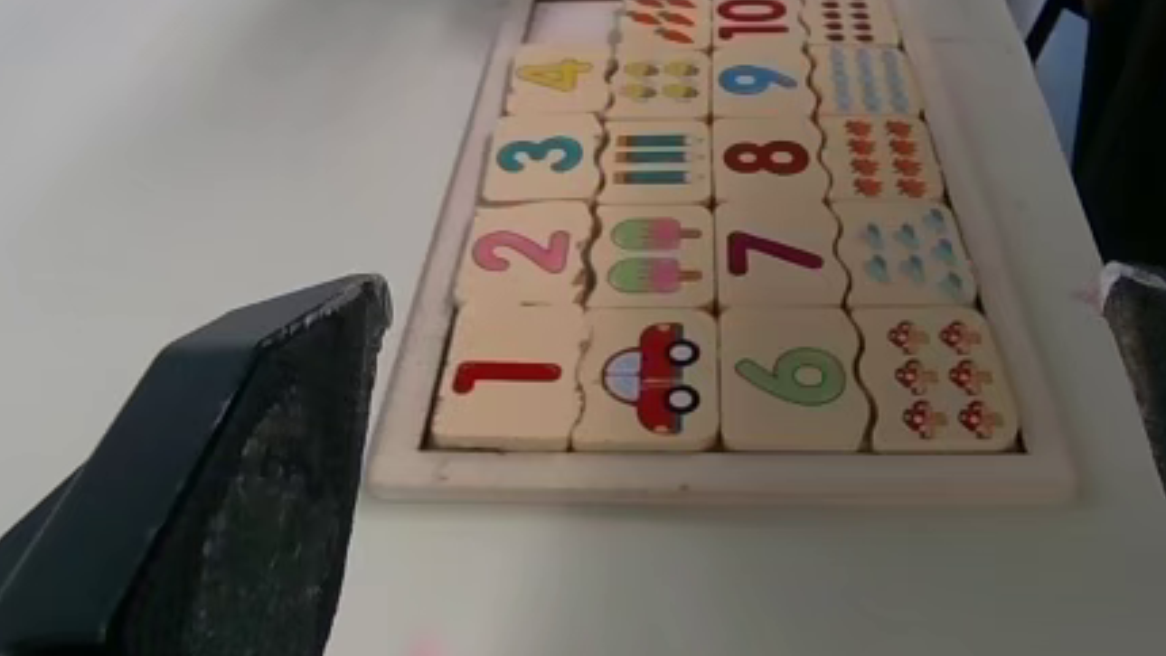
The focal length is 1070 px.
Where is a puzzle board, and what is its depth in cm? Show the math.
Pixel: (717, 283)
Edges: (435, 246), (999, 246)
Size in pixels = 999 - 435 = 564 px
True size ≈ 13.4 cm
Depth = focal length × true size / size in pixels = 1070 × 13.4 / 564 = 25.4 cm
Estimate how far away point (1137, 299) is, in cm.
9.8
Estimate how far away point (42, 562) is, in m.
0.057
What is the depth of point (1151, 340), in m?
0.096
